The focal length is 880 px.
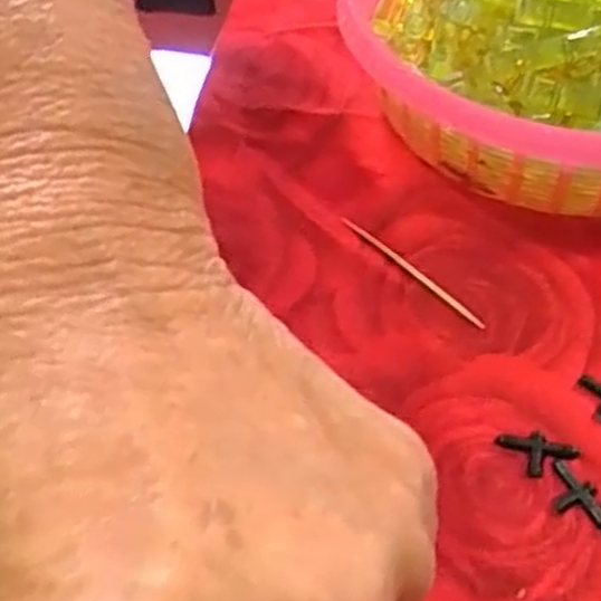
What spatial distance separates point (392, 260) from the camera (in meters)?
0.287

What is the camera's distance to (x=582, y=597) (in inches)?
8.62

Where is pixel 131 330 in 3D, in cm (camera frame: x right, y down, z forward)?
(-2.4, 0.4, 12.5)

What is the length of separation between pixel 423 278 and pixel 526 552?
0.297ft

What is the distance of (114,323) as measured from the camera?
0.407 feet

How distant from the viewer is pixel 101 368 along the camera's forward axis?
119 millimetres

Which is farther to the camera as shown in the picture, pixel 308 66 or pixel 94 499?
pixel 308 66

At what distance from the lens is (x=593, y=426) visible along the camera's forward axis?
0.248 meters

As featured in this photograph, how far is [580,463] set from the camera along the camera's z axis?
239 millimetres

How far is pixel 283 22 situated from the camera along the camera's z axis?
14.62 inches

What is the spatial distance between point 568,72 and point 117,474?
239 mm

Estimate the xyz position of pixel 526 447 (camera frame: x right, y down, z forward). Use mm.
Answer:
(62, 40, 243)

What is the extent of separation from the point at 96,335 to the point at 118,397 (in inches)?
0.40

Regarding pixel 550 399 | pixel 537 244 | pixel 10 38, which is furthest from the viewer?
pixel 537 244

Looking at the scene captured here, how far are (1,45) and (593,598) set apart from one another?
183mm

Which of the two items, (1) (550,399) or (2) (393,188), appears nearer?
(1) (550,399)

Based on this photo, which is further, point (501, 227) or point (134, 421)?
point (501, 227)

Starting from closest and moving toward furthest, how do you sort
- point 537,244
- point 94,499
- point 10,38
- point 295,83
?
point 94,499, point 10,38, point 537,244, point 295,83

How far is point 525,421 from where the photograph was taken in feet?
0.813

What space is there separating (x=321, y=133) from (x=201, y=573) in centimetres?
24.1

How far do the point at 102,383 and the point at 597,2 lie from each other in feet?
0.824

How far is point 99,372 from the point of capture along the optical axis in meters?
0.118

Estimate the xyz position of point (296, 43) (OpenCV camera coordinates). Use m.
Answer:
(-0.002, -0.109, 0.363)
